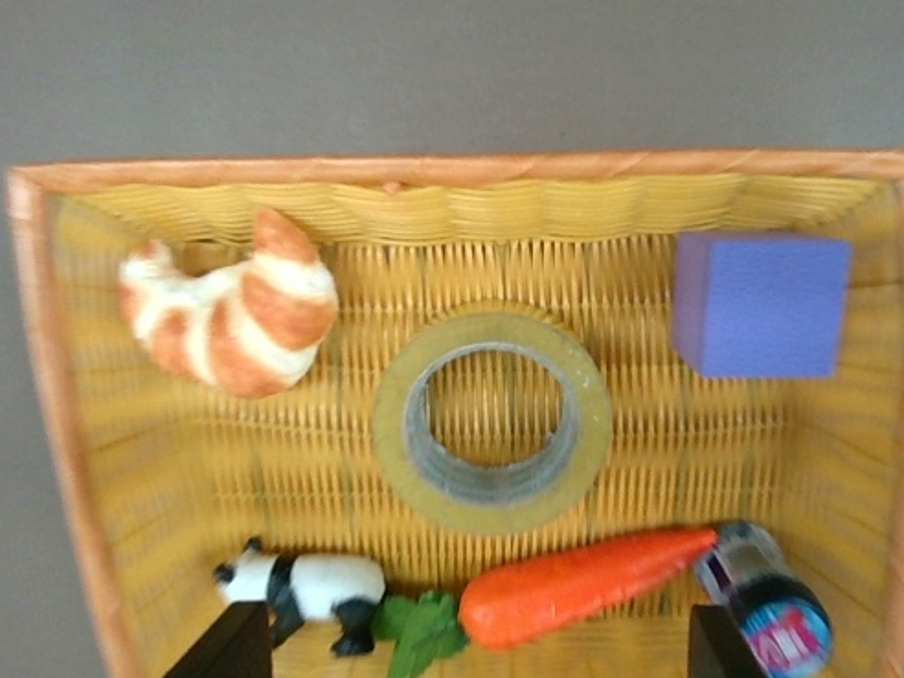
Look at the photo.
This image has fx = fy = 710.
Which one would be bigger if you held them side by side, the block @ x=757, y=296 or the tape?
The tape.
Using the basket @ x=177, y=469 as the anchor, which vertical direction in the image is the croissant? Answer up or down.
Up.
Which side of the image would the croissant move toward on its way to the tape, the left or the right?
Right.
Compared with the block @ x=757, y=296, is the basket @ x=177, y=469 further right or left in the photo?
Left.
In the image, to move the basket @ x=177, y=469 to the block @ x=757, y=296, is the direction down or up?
Up.
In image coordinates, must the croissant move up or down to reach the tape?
Down.
